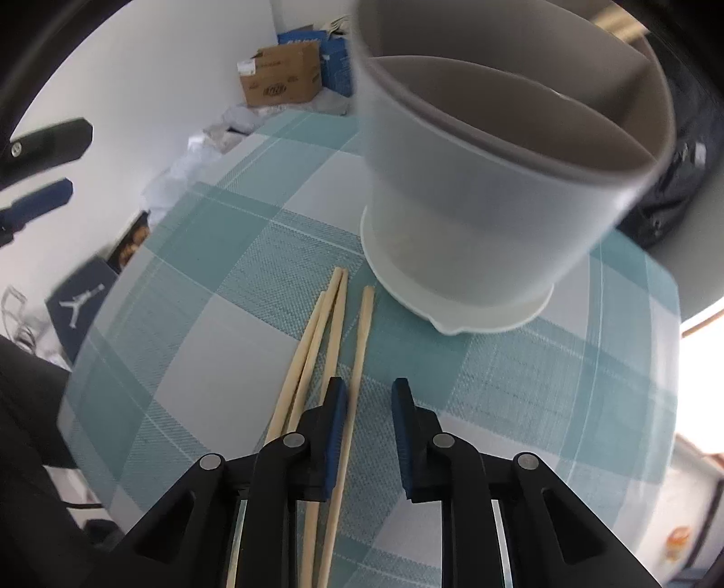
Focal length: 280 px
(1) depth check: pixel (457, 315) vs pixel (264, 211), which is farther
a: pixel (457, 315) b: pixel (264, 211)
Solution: b: pixel (264, 211)
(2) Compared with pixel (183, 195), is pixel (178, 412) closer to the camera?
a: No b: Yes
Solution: b: Yes
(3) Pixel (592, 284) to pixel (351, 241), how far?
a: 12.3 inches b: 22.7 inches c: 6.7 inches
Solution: c: 6.7 inches
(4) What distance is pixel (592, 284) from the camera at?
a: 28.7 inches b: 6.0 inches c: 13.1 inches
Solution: b: 6.0 inches
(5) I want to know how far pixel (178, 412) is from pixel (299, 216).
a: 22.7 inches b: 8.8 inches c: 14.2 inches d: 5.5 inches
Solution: d: 5.5 inches
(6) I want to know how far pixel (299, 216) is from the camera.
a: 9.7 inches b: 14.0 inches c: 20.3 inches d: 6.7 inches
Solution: d: 6.7 inches
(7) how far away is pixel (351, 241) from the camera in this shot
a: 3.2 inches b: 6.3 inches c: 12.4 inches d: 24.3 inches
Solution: b: 6.3 inches
